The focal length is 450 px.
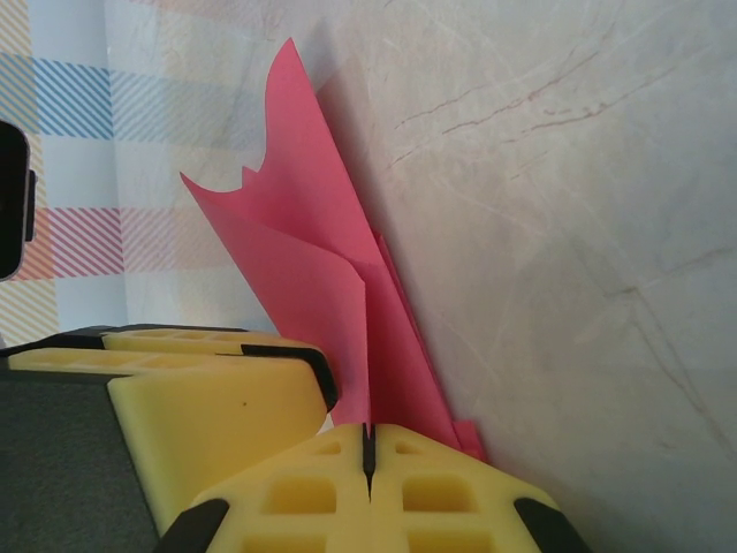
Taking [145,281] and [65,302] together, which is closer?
[145,281]

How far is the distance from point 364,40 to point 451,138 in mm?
37

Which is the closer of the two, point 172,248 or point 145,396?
point 145,396

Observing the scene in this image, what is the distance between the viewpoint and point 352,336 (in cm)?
10.4

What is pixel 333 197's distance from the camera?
108 mm

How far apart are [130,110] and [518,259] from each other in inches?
16.63

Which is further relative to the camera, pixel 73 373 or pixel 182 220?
pixel 182 220

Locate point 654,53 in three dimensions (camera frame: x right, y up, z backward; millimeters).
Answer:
(34, 26, -53)

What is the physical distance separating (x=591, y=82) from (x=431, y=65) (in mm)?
33

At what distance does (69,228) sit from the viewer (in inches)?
21.82

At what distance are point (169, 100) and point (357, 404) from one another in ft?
0.781

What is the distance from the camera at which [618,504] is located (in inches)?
2.39

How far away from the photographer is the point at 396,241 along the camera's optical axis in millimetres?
97

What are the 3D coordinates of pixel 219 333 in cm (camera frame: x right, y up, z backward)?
(-4.1, -1.6, -12.9)

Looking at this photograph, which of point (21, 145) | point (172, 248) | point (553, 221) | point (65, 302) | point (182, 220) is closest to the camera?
point (553, 221)

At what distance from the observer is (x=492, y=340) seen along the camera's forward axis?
7.7 centimetres

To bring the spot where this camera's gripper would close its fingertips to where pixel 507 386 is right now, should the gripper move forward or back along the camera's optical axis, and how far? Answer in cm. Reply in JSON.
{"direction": "back", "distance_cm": 1.8}

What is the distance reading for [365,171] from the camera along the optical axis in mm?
104

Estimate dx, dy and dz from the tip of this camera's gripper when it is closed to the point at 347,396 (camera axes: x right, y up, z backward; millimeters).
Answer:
(-5, 6, -18)

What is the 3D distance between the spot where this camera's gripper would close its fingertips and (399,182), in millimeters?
55

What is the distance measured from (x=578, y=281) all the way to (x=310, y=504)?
0.175 ft

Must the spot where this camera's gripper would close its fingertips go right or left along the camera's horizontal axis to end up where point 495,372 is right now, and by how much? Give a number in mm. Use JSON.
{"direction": "right", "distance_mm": 21}

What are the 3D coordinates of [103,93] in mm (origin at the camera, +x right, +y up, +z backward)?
(-322, 229, -556)

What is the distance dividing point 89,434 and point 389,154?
7.7 cm

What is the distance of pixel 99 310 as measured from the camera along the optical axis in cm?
58.1

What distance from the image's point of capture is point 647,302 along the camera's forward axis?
0.183ft

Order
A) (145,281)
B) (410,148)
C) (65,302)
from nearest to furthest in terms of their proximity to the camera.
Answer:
1. (410,148)
2. (145,281)
3. (65,302)
